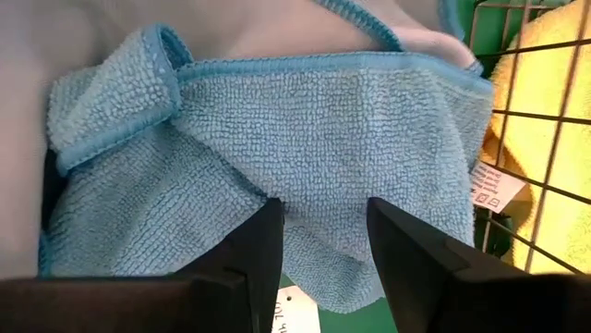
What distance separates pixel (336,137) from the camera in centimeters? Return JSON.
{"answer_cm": 11}

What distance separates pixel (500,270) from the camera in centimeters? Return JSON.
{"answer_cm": 6}

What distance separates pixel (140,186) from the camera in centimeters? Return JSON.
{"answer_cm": 10}

